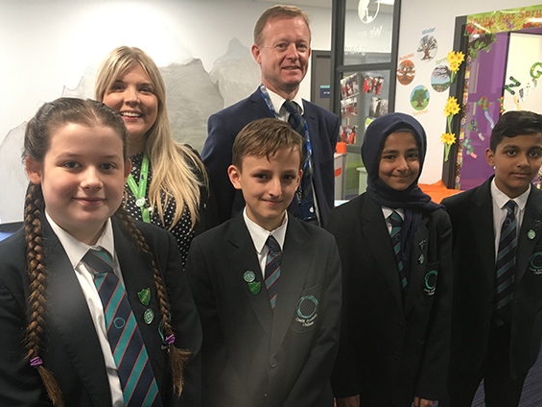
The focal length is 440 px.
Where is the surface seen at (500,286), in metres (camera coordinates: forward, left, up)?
(1.71, -0.88, -0.32)

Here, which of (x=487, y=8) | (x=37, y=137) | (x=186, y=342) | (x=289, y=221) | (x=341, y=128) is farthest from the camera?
(x=341, y=128)

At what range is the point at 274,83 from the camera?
1.73 meters

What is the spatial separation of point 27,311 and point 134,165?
66 cm

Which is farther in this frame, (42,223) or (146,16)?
(146,16)

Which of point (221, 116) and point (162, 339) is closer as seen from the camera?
point (162, 339)

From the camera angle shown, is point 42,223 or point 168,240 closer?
point 42,223

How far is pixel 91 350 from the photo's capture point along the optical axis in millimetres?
935

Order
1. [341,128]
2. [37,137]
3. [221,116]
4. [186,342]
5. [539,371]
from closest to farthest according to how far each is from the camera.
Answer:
[37,137] → [186,342] → [221,116] → [539,371] → [341,128]

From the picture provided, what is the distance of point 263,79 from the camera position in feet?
5.85

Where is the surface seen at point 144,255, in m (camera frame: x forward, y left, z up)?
(1.11, 0.32, -0.13)

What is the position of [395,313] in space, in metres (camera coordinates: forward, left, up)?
(1.52, -0.43, -0.38)

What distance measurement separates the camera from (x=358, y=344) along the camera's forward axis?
5.28ft

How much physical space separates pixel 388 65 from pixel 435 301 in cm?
370

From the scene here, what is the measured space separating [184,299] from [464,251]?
1.14 m

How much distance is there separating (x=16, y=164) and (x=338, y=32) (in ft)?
13.8

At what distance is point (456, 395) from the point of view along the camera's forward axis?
5.98ft

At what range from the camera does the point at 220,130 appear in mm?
1686

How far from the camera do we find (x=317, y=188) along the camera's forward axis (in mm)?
1799

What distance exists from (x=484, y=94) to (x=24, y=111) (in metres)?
5.06

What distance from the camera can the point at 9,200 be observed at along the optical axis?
5337mm

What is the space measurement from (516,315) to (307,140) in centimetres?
103

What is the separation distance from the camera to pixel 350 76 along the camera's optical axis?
17.5ft
